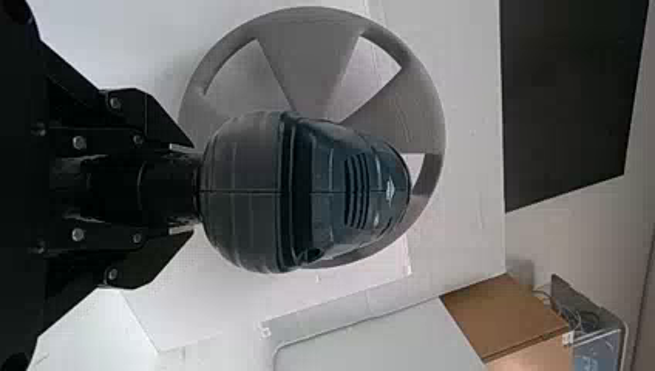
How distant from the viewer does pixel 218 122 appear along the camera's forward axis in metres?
0.331

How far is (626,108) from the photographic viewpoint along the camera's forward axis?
1273mm

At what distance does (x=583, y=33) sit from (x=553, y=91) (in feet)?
0.659

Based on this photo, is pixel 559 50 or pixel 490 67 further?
pixel 559 50

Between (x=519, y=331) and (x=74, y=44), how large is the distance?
1.393m

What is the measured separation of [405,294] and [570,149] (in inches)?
33.65

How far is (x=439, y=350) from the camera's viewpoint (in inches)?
44.92

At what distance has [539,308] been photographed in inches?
47.72

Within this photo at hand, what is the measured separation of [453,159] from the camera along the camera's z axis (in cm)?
112.0

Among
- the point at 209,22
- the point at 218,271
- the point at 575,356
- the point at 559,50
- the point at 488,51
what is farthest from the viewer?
the point at 575,356

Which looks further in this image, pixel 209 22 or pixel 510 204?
pixel 510 204

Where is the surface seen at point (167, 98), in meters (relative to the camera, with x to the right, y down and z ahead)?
(-0.179, -0.101, 0.374)

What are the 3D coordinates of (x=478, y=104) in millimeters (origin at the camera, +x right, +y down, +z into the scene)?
(488, -269, 1069)

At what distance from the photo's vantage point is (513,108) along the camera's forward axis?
1153 mm

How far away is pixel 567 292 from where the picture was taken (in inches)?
55.89

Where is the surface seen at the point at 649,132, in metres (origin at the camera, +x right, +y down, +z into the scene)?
(1.313, -0.226, 1.346)

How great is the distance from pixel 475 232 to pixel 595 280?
875 millimetres

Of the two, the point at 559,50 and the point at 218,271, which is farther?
the point at 559,50

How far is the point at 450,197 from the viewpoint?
46.01 inches

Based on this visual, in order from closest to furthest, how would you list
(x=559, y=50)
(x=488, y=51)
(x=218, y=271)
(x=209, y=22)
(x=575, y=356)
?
1. (x=209, y=22)
2. (x=218, y=271)
3. (x=488, y=51)
4. (x=559, y=50)
5. (x=575, y=356)

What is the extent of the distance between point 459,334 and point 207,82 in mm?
1204

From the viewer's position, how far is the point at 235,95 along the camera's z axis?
37.3 centimetres

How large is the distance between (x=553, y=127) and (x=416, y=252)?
0.692m
